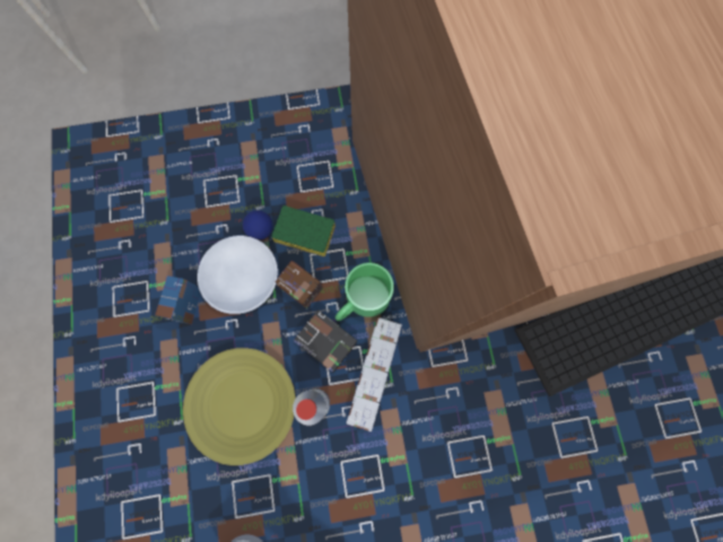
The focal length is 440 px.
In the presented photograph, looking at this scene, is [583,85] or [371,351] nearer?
[583,85]

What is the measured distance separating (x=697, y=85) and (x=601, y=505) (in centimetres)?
73.5

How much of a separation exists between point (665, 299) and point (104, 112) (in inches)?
86.08

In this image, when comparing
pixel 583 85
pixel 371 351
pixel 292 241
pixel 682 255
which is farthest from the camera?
pixel 292 241

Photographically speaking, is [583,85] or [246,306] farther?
[246,306]

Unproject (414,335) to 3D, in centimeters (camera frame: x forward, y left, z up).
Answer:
(81.1, -9.6, -11.9)

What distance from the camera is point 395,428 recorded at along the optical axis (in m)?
0.785

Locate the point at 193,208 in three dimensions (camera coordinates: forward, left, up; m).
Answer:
(0.882, 0.335, 0.125)

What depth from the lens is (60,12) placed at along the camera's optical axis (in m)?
2.082

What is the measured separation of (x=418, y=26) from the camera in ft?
1.099

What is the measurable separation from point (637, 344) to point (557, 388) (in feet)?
0.561

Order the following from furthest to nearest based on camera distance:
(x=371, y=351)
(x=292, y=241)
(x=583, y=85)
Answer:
1. (x=292, y=241)
2. (x=371, y=351)
3. (x=583, y=85)

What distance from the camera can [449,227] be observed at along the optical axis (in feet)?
1.314

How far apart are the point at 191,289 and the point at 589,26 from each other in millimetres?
710

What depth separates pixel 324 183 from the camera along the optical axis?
2.934 feet

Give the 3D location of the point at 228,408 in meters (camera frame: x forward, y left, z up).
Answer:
(0.790, 0.237, -0.245)

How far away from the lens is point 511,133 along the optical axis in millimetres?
268

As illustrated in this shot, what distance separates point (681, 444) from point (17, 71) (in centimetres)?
274.0

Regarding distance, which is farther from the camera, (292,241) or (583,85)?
(292,241)

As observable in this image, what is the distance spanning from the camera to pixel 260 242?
830mm

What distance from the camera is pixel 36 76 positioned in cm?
200.2

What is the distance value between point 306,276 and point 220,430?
0.312m

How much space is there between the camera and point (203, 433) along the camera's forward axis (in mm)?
772
